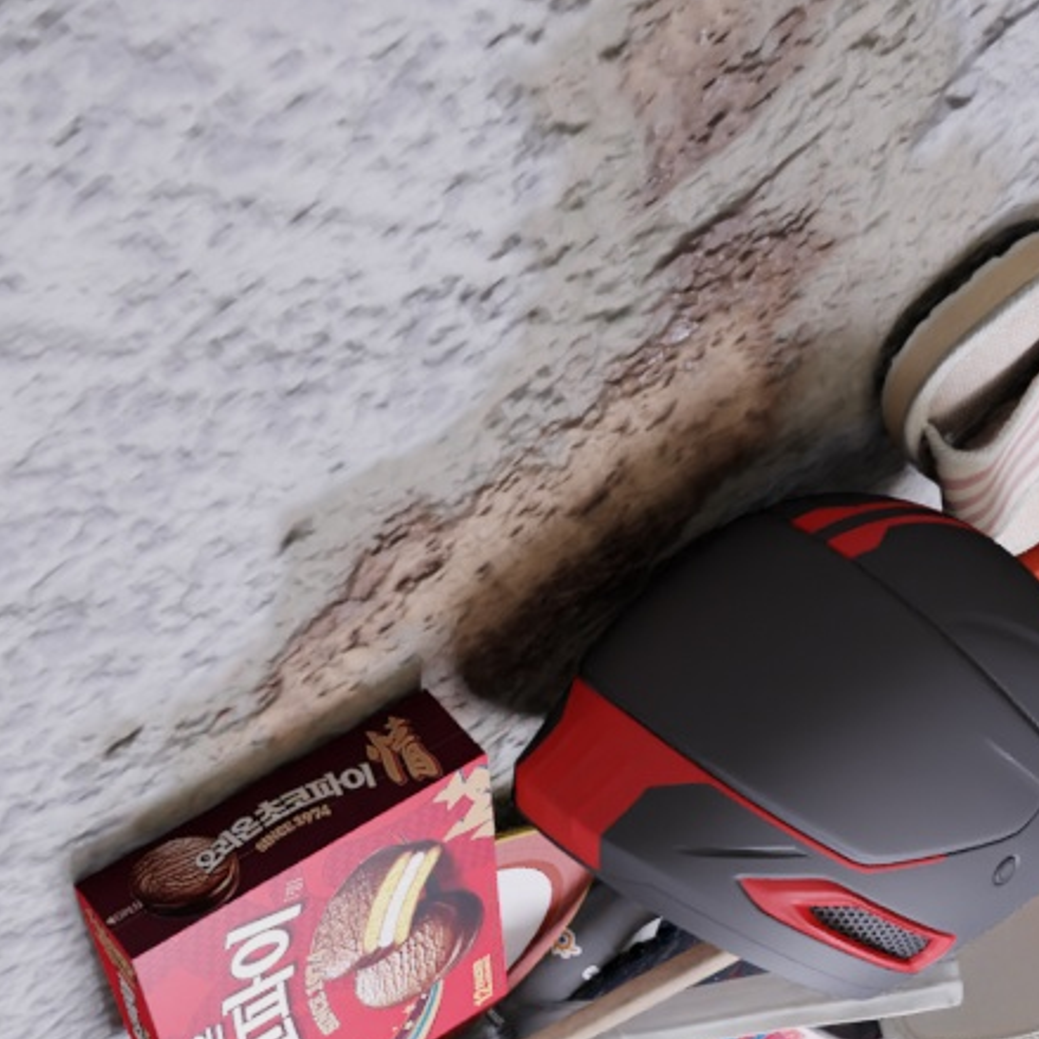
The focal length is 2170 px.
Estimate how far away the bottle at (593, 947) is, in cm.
103.4
